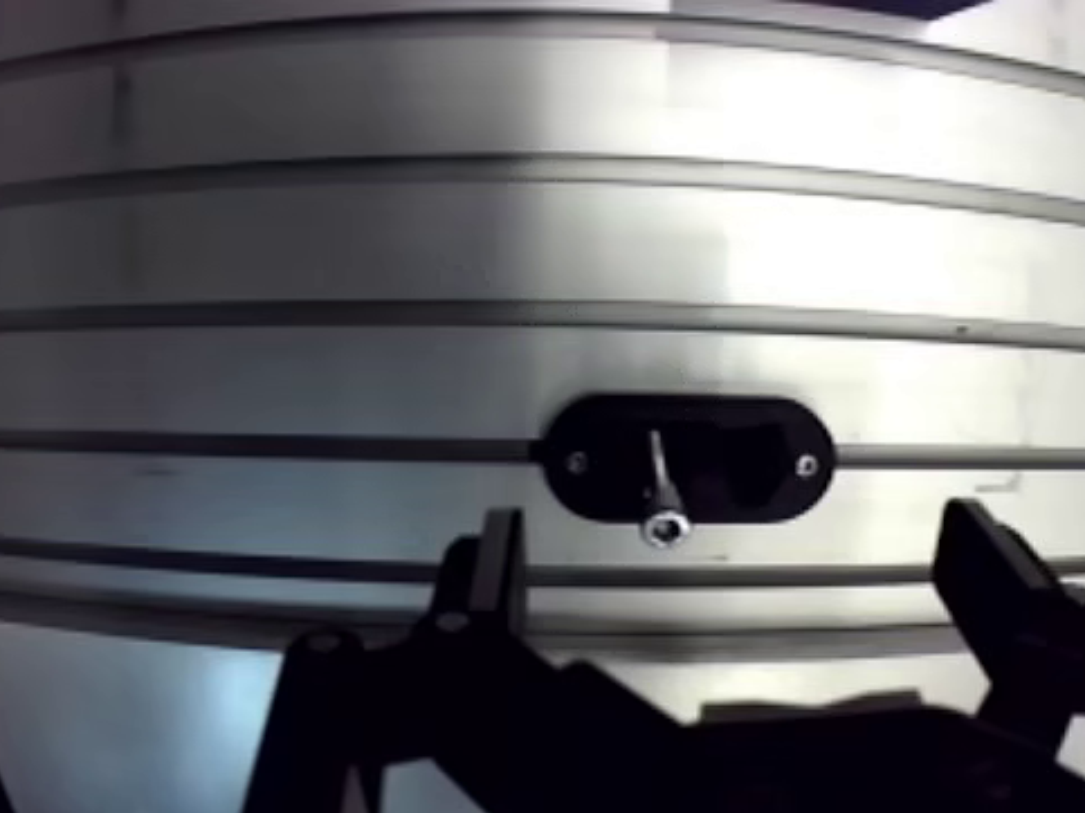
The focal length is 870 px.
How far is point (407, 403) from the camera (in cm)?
30.1
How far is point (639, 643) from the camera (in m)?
0.329
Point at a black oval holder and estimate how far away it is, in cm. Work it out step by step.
Position in the image: (737, 461)
Edge pixels: (533, 455), (836, 463)
Size in pixels = sqrt((836 - 533)^2 + (463 - 455)^2) = 303 px
Actual size ≈ 10.8 cm
Distance = focal length * actual size / size in pixels = 870 * 10.8 / 303 = 31.0 cm
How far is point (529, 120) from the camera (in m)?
0.273
